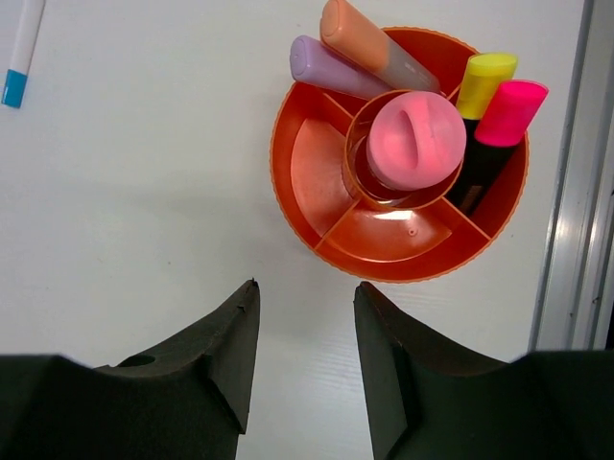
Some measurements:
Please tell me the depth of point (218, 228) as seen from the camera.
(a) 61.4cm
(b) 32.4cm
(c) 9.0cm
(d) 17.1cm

b

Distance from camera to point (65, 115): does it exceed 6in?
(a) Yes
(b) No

a

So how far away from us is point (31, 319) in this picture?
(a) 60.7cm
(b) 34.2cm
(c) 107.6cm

b

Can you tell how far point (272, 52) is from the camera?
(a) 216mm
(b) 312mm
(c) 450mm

b

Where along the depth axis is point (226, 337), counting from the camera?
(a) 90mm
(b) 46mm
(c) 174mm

a

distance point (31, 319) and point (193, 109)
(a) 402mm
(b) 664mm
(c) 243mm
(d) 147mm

c

